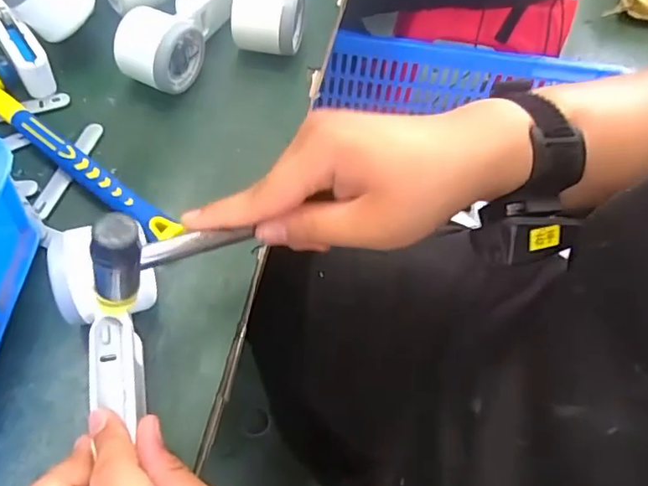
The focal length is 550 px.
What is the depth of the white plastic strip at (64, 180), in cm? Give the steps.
Edges: (100, 124), (37, 215)
Actual size ≈ 8.6 cm
Apparent size = √((100 − 37)² + (215 − 124)²) = 111 px
Distance from the camera = focal length × actual size / apparent size = 550 × 8.6 / 111 = 42.6 cm
